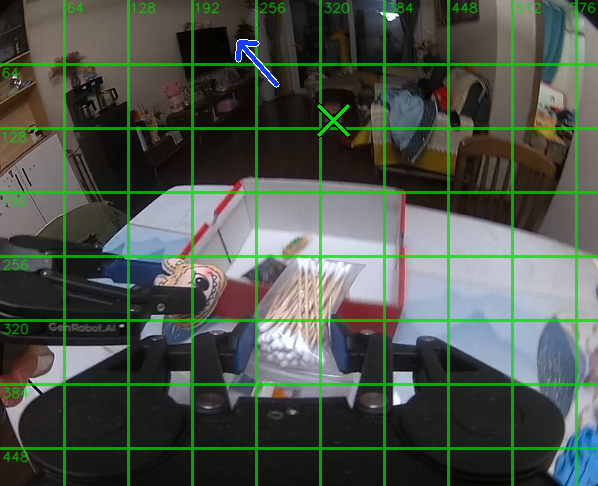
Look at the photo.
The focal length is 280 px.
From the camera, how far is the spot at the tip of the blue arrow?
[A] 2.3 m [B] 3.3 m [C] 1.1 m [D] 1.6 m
B

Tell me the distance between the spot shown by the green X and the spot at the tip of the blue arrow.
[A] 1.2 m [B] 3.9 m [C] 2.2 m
C

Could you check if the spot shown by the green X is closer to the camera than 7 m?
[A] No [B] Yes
B

